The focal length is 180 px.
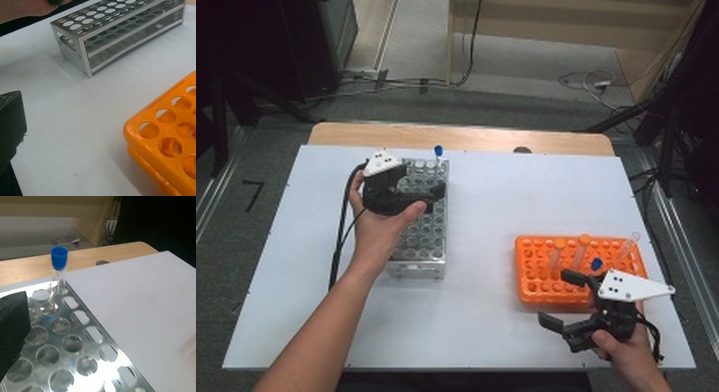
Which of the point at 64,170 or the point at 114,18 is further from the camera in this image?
the point at 114,18

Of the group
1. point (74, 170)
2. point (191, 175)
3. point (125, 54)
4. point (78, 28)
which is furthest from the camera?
point (125, 54)

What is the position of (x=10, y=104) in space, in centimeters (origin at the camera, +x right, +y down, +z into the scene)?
(-3.7, 0.3, 7.5)

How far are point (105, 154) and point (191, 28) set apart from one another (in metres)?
0.31

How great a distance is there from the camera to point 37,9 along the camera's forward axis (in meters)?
0.29

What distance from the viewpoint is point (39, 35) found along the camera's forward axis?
1.527 ft

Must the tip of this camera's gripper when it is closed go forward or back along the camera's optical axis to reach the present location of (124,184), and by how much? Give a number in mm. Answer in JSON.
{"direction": "forward", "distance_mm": 59}

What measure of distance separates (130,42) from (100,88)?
107 millimetres

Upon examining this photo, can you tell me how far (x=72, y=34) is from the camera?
26.2cm

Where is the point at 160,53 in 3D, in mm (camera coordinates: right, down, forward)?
(110, -79, 312)

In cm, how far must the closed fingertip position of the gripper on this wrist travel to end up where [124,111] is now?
12.7

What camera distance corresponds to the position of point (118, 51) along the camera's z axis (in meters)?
0.31

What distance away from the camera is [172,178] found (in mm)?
127

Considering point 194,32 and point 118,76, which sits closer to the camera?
point 118,76

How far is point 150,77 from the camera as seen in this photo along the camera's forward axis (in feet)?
0.90

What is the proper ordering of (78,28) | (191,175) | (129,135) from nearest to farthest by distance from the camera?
(191,175) → (129,135) → (78,28)

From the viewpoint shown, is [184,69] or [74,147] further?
[184,69]

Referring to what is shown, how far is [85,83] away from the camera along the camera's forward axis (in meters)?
0.29

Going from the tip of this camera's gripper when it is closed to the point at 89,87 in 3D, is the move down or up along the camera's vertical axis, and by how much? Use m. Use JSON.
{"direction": "up", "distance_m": 0.023}

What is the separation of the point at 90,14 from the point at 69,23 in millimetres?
41

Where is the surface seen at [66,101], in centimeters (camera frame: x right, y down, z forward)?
(-4.7, 0.6, 26.9)

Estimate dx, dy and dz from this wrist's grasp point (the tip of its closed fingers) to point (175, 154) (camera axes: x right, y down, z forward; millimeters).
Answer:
(51, 38, 26)

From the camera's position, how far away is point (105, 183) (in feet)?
0.57

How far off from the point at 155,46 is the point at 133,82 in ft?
0.36

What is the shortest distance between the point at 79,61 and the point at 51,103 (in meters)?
0.08

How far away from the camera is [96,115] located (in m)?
0.24

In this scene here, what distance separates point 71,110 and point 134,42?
170 millimetres
